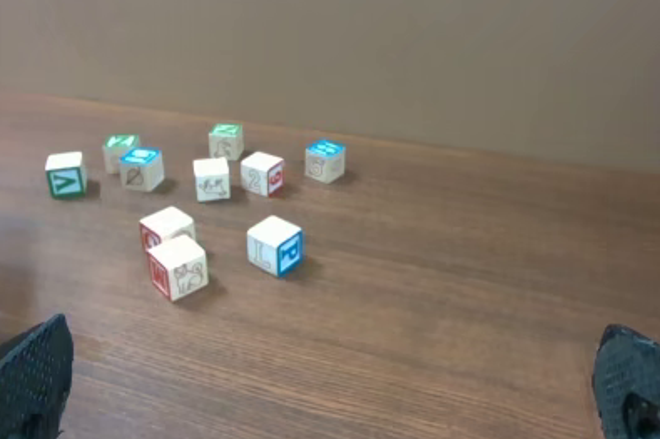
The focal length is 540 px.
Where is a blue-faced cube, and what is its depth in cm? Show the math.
Pixel: (274, 236)
Opposite edges: (247, 231), (301, 258)
Apparent size = sqrt((301 - 247)^2 + (258 - 231)^2) = 60 px
Physical size: about 4.5 cm
Distance = focal length * physical size / apparent size = 540 * 4.5 / 60 = 40.5 cm
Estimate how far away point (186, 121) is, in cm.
67.0
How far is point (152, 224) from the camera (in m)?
0.406
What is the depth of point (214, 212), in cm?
48.0
